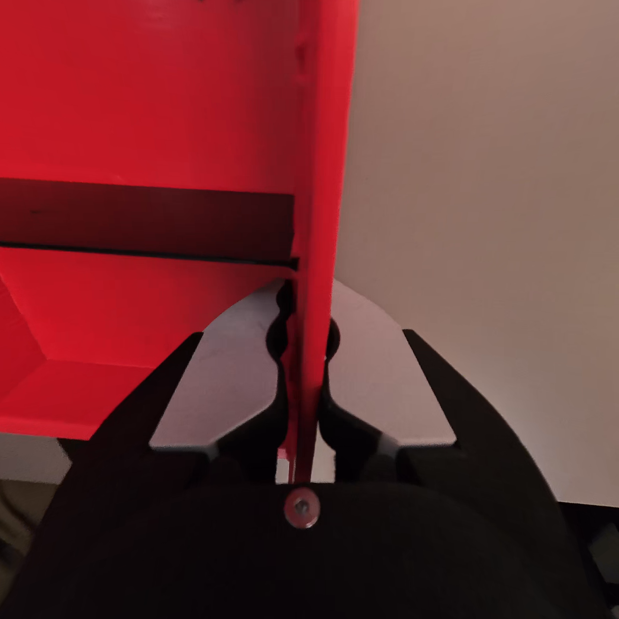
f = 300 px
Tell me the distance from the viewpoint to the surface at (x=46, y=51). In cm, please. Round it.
12
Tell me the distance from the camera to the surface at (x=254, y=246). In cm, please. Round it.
11
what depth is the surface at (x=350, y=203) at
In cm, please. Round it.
15
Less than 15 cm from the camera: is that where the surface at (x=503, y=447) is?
Yes
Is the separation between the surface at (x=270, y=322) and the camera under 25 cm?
Yes
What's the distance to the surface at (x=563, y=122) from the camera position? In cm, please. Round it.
13
